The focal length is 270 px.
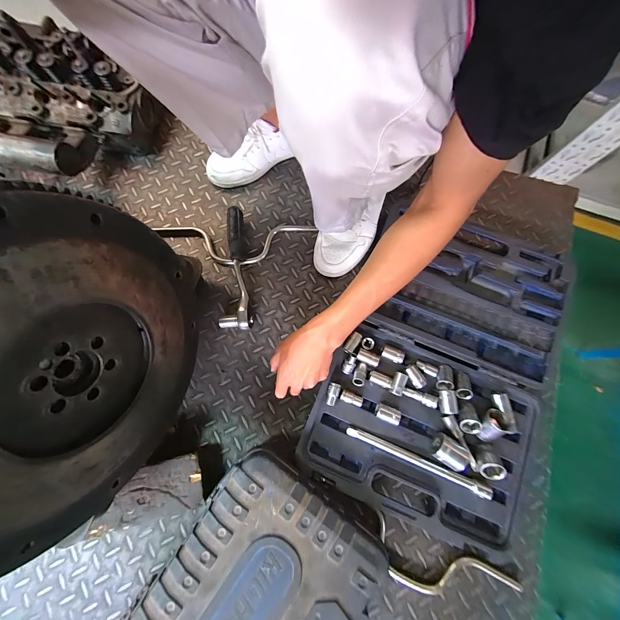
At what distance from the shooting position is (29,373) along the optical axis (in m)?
0.214

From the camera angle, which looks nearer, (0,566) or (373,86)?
(373,86)

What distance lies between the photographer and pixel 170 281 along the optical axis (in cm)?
32.6

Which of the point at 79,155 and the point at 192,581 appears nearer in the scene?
the point at 192,581

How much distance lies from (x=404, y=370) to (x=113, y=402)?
42.6 centimetres

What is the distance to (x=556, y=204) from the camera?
58.9 cm

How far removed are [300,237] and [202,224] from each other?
0.702 ft

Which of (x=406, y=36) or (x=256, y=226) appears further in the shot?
(x=256, y=226)

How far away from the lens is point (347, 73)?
13.5cm

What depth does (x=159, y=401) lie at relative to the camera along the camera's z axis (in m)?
0.336

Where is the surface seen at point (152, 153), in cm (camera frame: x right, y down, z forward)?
(-36.4, -36.2, 61.9)

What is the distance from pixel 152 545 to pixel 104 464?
286mm

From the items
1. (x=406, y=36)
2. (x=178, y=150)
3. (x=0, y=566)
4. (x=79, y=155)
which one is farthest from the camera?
(x=178, y=150)

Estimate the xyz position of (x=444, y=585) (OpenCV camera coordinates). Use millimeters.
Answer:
(215, 440, 427)

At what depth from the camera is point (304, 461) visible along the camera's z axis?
44.3 centimetres

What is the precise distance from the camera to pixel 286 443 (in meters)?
0.488

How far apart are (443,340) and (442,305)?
0.226ft

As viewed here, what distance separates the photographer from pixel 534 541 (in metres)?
0.450

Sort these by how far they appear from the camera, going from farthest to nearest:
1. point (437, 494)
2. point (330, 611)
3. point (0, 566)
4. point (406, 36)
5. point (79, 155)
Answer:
1. point (79, 155)
2. point (437, 494)
3. point (330, 611)
4. point (0, 566)
5. point (406, 36)

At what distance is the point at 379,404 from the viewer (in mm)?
467

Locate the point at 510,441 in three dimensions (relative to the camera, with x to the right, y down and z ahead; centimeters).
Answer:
(34.2, 22.4, 45.6)

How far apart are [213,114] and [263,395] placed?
18.44 inches

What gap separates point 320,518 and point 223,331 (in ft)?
1.152
